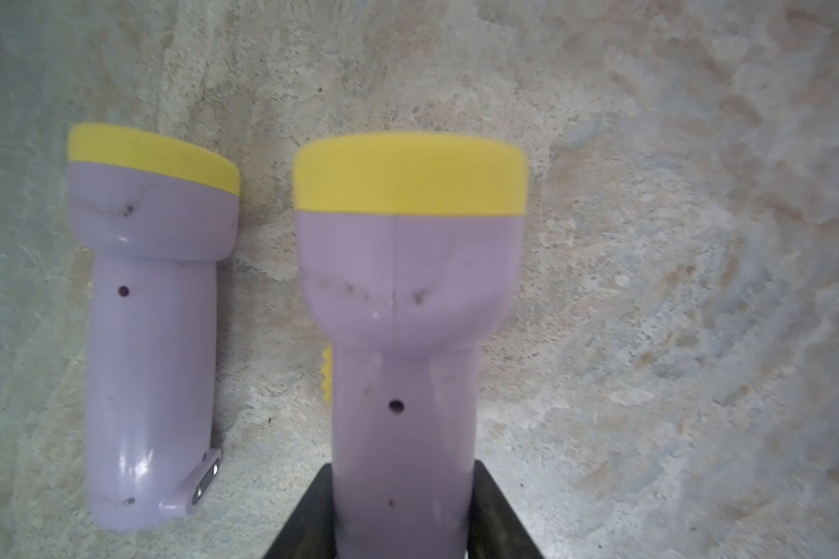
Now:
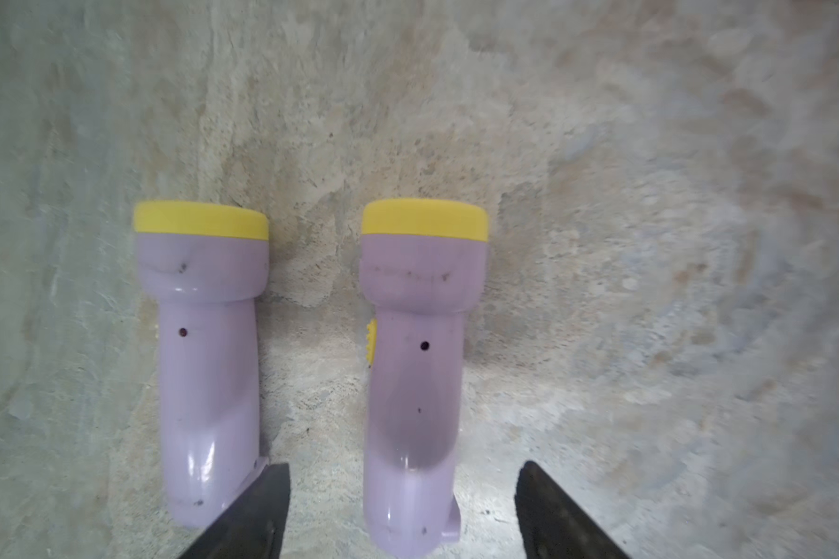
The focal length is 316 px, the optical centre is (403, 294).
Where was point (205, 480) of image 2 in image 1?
[139, 474]
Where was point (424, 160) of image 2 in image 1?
[421, 130]
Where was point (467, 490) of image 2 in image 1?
hidden
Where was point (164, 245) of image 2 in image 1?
[107, 181]
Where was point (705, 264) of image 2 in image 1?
[694, 267]
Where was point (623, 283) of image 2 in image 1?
[616, 279]
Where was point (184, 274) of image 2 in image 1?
[130, 218]
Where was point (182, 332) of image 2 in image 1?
[122, 291]
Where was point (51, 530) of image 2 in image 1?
out of view
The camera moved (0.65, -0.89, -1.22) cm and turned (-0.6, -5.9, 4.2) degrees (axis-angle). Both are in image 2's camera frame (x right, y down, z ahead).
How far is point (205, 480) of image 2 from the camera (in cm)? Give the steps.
Match in image 1: (139, 474)
Lens distortion: small, but non-square pixels can throw off triangulation
Depth by eye ≈ 12.4 cm
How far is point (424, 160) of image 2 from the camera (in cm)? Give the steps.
Match in image 1: (421, 130)
Lens distortion: small, but non-square pixels can throw off triangulation
Depth by eye ≈ 13.3 cm
